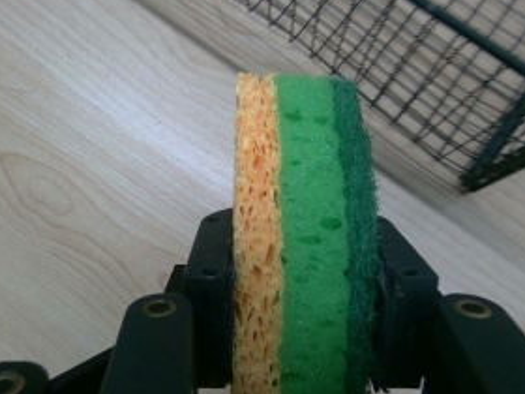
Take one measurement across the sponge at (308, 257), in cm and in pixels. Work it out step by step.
True span ≈ 2.6 cm
Opposite edges: (235, 257), (375, 257)
Span in the image = 375 - 235 = 140 px
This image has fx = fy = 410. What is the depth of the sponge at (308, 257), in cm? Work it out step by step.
Distance from the camera = focal length * true span / span in the image = 410 * 2.6 / 140 = 7.6 cm
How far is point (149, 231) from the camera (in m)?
0.19
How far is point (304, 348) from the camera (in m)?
0.07
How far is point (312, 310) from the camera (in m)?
0.07
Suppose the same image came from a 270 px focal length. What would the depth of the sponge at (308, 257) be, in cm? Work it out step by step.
Distance from the camera = focal length * true span / span in the image = 270 * 2.6 / 140 = 5.0 cm
